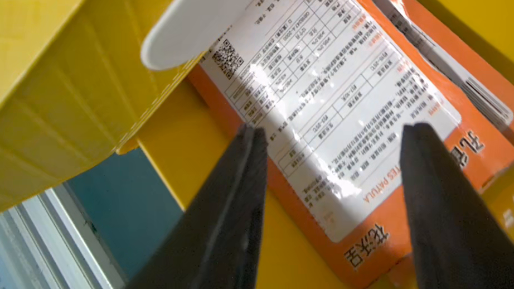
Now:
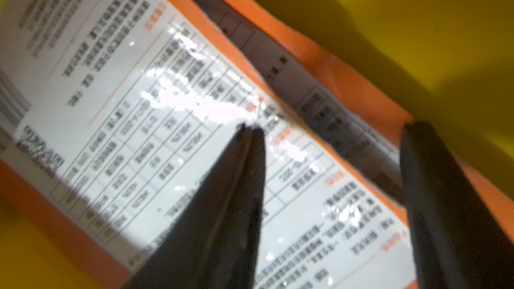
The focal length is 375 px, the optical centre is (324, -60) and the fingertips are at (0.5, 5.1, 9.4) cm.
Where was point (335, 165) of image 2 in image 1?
[403, 57]
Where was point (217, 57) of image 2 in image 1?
out of view
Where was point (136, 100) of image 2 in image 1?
[295, 18]
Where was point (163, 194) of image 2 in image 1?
[301, 81]
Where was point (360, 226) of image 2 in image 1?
[416, 98]
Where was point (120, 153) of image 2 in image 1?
[280, 53]
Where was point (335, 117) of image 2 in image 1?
[404, 26]
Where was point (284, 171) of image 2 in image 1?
[373, 63]
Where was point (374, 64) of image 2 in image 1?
out of view
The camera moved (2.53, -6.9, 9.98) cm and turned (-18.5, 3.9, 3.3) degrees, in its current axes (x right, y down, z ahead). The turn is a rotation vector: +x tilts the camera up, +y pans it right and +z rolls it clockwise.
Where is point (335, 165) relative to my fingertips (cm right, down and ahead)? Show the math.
Match in image 1: (403, 57)
Lens distortion: small
Corrected for the turn = (403, 57) rotated by (18.5, -3.9, -3.3) degrees = (376, -72)
Parallax in y = -72 - 165 = -237 px
Pixels from centre = -72 - (-60) = -12 px
Depth = (focal length * move down - pixels from centre * move ahead) / parallax = (375 * (-6.9) - (-12) * 9.98) / (-237) = (-2587.5 - (-119.76)) / (-237) = -2467.74 / (-237) = 10.4 cm
Right of the camera ~ 0.3 cm
Down from the camera ~ 5.8 cm
Offset = (right, down, depth) - fingertips = (0.3, 5.8, 10.4) - (0.5, 5.1, 9.4) = (-0.2, 0.7, 1.0) cm
Would the fingertips close on that exact spot? maybe
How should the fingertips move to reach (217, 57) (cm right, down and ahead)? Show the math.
Match in image 1: out of view, so can't triangulate
Depth ~ 9.9 cm
Right of the camera ~ -2.9 cm
Down from the camera ~ 2.9 cm
Offset = (right, down, depth) - fingertips = (-2.9, 2.9, 9.9) - (0.5, 5.1, 9.4) = (-3.4, -2.2, 0.5) cm
Would the fingertips close on that exact spot? maybe
